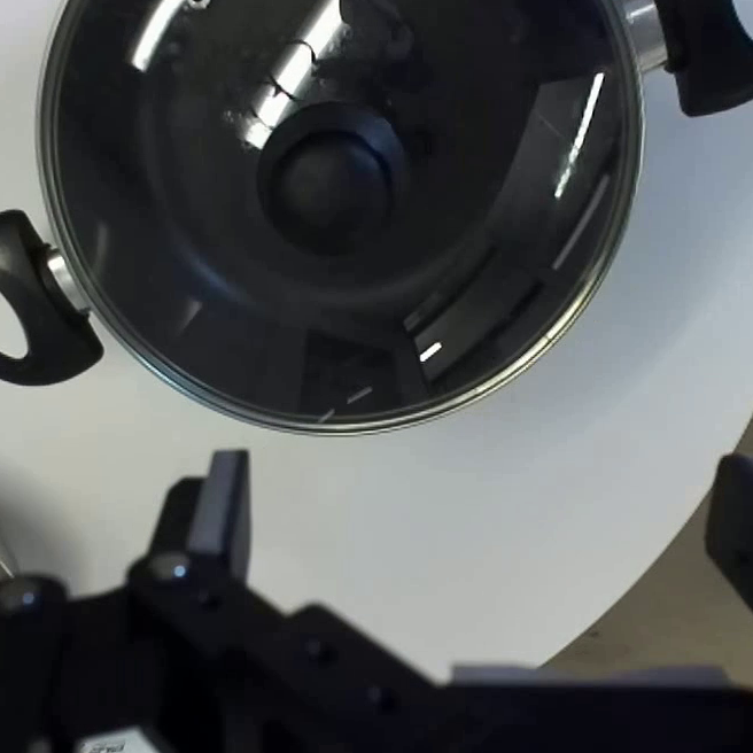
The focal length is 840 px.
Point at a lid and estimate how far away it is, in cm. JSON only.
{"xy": [341, 141], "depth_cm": 30.4}
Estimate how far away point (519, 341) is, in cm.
38.7
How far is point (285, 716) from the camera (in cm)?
9.1
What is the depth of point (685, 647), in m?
1.589
